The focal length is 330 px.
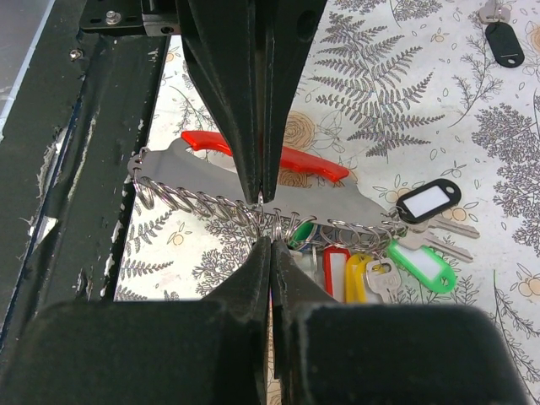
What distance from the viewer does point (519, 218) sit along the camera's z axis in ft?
0.71

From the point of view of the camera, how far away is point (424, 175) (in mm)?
234

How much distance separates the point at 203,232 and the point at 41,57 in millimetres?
238

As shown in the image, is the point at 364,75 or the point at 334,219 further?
the point at 364,75

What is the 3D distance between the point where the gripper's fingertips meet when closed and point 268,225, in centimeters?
2.0

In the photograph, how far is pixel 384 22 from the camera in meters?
0.29

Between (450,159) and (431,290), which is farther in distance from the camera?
(450,159)

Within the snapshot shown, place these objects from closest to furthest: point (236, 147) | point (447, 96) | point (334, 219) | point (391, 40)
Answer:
1. point (236, 147)
2. point (334, 219)
3. point (447, 96)
4. point (391, 40)

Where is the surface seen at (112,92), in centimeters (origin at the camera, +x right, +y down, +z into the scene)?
(-13.9, -9.9, 28.4)

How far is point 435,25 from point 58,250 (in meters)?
0.35

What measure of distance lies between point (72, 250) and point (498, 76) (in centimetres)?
35.0

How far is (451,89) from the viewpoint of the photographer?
0.26 meters

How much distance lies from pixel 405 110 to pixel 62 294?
0.28 metres

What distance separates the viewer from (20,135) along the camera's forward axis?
268 mm

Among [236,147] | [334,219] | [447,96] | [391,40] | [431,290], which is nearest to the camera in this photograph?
[236,147]

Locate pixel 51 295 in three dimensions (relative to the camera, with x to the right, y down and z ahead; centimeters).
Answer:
(-14.9, 6.0, 22.0)

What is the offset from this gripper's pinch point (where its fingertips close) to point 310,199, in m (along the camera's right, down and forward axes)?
(0.022, -0.022, 0.036)

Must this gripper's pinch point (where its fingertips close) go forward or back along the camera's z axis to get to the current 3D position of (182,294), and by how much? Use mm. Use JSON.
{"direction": "forward", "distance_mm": 65}

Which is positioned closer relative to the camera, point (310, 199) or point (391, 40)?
point (310, 199)

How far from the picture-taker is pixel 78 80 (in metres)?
0.29

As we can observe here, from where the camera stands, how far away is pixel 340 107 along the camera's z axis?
0.26m

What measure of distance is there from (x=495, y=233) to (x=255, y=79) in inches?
7.48

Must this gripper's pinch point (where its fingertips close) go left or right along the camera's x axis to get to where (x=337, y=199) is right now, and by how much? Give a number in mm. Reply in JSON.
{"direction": "right", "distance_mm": 38}

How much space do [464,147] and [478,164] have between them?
0.63 inches

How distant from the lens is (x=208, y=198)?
0.16 meters

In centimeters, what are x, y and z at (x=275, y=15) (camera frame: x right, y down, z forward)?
(0.1, -6.2, 10.6)

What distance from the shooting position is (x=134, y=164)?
172 mm
